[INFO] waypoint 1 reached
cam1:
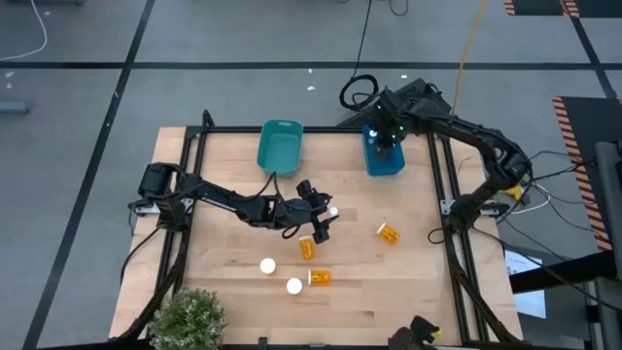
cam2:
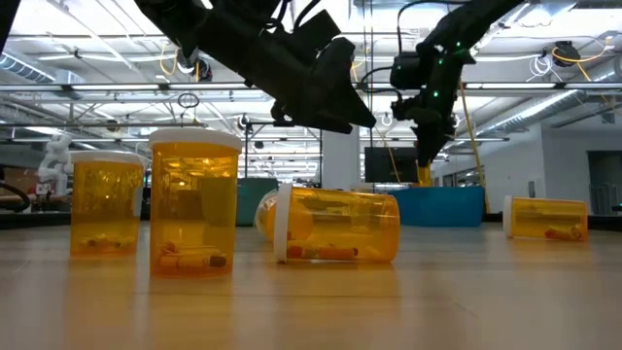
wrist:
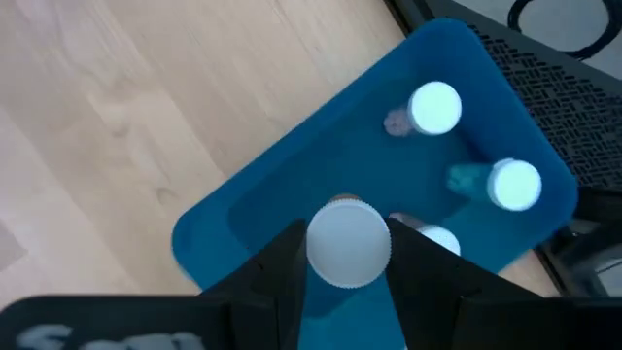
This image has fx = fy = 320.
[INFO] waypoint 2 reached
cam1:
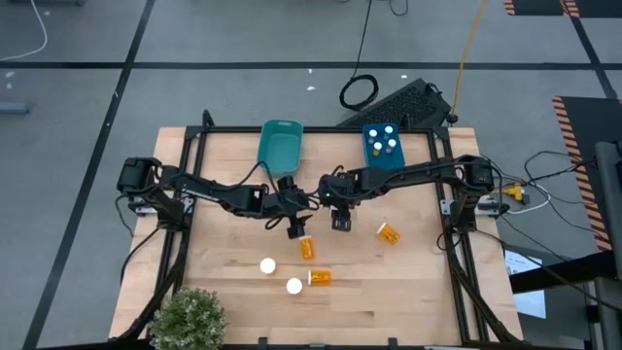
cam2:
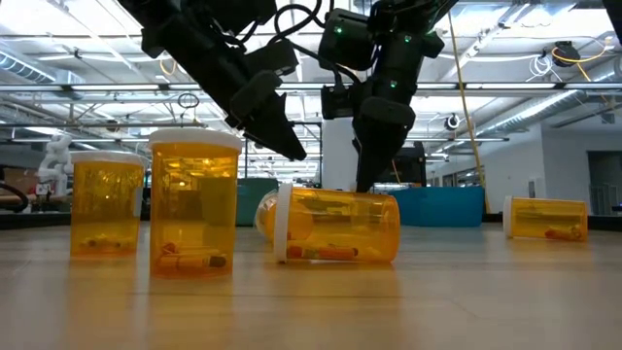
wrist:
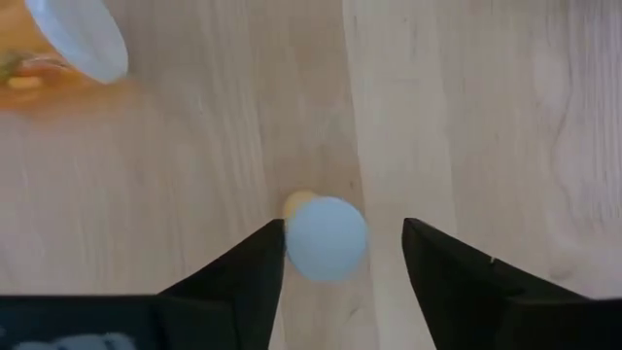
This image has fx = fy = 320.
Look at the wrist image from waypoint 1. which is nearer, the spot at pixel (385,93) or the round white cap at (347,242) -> round white cap at (347,242)
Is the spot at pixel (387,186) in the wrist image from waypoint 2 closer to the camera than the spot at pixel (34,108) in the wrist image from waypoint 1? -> Yes
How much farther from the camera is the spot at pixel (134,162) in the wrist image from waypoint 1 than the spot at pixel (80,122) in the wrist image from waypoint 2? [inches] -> 2.4
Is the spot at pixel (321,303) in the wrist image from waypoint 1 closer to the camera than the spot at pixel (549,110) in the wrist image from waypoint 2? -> No
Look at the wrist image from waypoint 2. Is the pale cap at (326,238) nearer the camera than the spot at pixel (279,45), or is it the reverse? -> pale cap at (326,238)
